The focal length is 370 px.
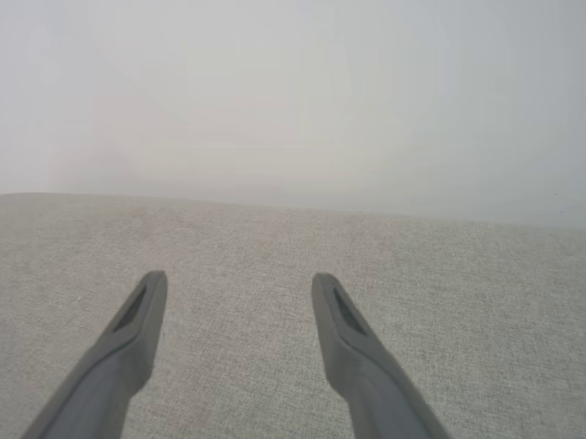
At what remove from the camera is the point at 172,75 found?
1.548 feet

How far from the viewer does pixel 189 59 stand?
1.497ft

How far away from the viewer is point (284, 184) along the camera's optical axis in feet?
1.73

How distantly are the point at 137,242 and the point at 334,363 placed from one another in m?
0.28

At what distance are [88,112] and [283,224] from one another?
0.40 m

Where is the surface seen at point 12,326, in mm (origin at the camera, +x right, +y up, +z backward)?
(-199, -77, -234)

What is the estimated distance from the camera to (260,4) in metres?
0.41

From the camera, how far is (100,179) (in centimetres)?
60.1

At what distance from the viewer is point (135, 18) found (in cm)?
43.9

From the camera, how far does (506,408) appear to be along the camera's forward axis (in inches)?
7.19

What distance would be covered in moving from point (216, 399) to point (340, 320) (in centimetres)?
13.0

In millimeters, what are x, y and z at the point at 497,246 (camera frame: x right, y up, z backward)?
(151, -20, -300)

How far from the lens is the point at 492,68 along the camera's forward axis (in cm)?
40.9

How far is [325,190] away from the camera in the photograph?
522 mm

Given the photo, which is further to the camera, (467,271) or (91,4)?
(91,4)

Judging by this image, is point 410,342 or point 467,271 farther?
point 467,271

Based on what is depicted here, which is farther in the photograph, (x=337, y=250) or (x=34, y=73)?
(x=34, y=73)

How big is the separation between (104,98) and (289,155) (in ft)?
0.95

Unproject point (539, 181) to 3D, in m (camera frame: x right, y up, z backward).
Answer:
(0.277, 0.043, -0.462)

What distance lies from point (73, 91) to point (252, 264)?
447 mm

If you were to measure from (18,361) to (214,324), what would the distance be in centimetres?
12.7

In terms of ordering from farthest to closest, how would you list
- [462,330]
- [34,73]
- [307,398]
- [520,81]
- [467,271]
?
[34,73], [520,81], [467,271], [462,330], [307,398]

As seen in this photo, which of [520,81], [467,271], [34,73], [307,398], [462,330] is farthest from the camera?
[34,73]
